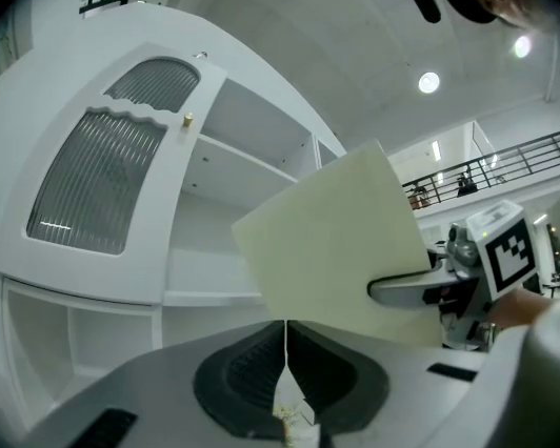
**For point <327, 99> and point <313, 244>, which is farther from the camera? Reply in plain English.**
Seen from the camera, of point <327, 99> and point <313, 244> the further one is point <327, 99>.

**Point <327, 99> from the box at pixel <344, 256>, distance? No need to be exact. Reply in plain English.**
Measured point to point, point <327, 99> and the box at pixel <344, 256> are 474 cm apart.

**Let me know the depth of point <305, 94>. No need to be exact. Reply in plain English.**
Point <305, 94> lies at roughly 327 cm from the camera.

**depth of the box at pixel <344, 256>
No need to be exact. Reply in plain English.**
The depth of the box at pixel <344, 256> is 17 cm.

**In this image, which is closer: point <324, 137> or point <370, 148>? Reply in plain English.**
Point <324, 137> and point <370, 148> differ in depth, and the closer of them is point <370, 148>.

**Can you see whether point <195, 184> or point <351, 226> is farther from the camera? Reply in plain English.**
Given point <195, 184> and point <351, 226>, the farther one from the lens is point <195, 184>.

